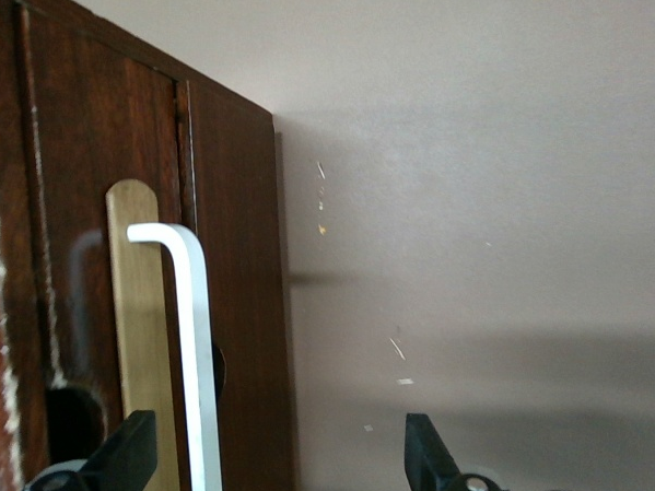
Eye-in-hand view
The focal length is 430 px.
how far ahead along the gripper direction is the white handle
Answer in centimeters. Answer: Approx. 2.0cm.
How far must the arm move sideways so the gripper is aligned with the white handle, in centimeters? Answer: Just about 4.2cm to the left.
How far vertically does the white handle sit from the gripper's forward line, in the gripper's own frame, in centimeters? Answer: Just 6.7cm up.
